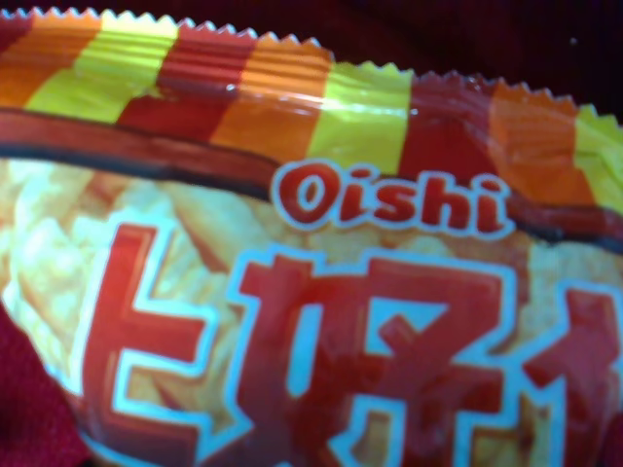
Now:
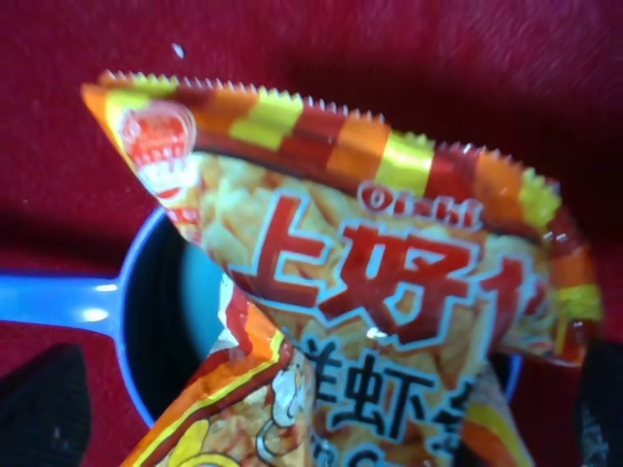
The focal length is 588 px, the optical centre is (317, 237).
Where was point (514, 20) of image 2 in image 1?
out of view
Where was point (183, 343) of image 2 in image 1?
out of view
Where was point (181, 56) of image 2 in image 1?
out of view
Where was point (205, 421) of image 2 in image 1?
out of view
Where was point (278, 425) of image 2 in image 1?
out of view
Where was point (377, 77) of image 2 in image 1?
out of view
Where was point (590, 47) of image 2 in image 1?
out of view
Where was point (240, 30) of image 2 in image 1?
out of view
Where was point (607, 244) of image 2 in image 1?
out of view
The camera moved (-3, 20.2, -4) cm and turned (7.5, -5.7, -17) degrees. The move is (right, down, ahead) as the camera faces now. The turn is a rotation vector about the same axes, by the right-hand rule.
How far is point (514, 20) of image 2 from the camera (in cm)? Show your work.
In image 1: out of view, so can't triangulate
Estimated depth ≈ 21.0 cm
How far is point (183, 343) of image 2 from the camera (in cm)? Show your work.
In image 1: out of view, so can't triangulate
Estimated depth ≈ 25.2 cm
